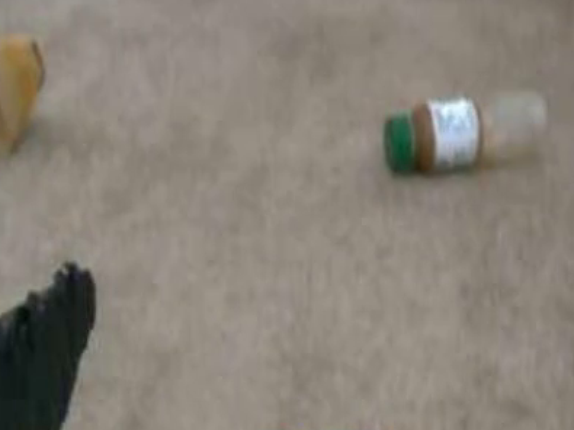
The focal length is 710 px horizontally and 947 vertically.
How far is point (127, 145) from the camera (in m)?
0.737
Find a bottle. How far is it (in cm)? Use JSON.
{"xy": [445, 132], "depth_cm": 68.7}
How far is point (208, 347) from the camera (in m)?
0.537
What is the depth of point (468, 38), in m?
0.969
